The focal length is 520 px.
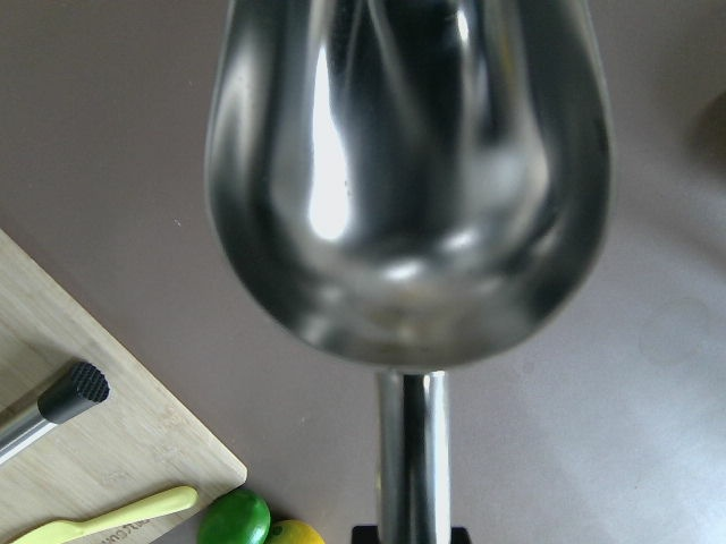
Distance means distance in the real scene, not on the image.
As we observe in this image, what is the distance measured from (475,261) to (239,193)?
0.228 feet

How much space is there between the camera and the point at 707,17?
14.50 inches

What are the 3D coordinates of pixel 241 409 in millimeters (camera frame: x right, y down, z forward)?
(-99, 112, 423)

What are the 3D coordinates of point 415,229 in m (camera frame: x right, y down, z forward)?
(0.014, -0.011, 0.141)

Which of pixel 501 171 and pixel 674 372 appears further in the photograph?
pixel 674 372

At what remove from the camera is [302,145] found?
0.476 feet

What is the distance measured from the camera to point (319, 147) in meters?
0.144

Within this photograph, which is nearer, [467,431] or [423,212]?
[423,212]

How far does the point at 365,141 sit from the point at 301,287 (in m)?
0.044

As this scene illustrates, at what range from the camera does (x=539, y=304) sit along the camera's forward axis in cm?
17.5

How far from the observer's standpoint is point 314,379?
424 mm

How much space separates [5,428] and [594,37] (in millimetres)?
482

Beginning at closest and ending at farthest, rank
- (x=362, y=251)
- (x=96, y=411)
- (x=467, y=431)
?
(x=362, y=251) < (x=96, y=411) < (x=467, y=431)

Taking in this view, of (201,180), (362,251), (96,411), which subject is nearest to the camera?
(362,251)

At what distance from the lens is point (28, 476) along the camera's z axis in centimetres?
39.2

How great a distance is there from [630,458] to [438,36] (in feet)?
1.667

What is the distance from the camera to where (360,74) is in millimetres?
146

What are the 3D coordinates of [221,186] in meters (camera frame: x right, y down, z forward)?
(-0.042, -0.025, 0.156)

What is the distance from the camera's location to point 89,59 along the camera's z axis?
0.314 metres

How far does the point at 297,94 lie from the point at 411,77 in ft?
0.107

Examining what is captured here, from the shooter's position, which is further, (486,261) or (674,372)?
(674,372)

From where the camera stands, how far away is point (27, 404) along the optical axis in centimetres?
37.1

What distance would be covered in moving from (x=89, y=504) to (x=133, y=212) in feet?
0.786
